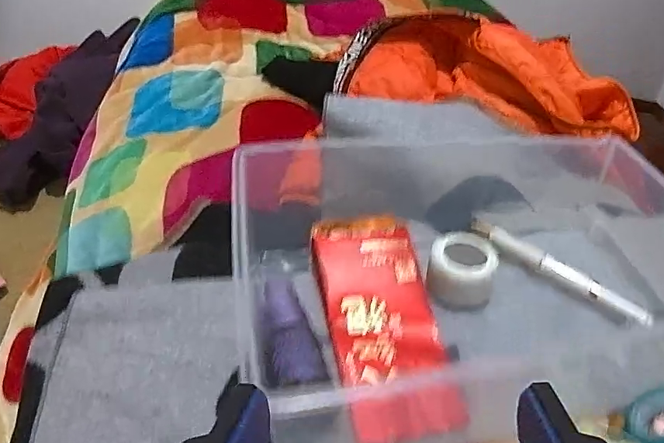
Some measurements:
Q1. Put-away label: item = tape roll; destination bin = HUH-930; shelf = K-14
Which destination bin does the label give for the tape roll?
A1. The label gives HUH-930 as the destination bin.

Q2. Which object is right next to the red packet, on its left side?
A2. The purple bottle

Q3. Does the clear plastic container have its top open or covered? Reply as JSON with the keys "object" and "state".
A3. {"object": "clear plastic container", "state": "open"}

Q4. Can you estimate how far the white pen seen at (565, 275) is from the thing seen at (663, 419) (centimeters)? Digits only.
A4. 11.4

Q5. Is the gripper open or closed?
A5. Open

